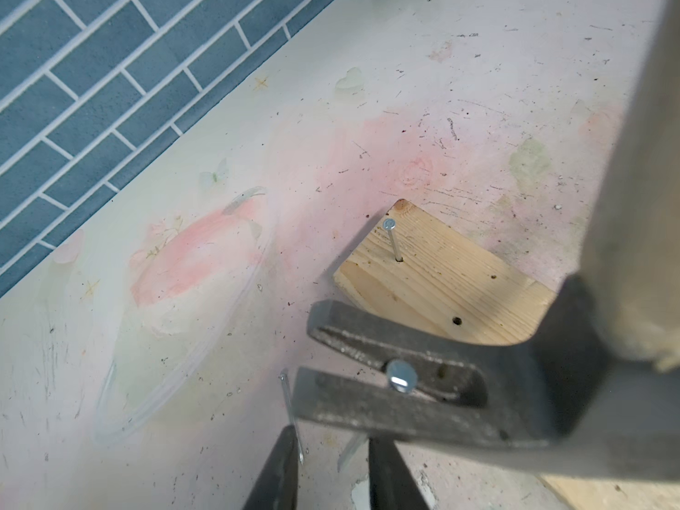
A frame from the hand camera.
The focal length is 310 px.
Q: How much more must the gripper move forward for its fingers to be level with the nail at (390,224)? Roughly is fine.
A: about 6 in
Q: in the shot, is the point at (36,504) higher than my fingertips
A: no
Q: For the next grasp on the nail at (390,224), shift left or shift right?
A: right
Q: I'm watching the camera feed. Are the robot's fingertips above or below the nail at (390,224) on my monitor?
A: below
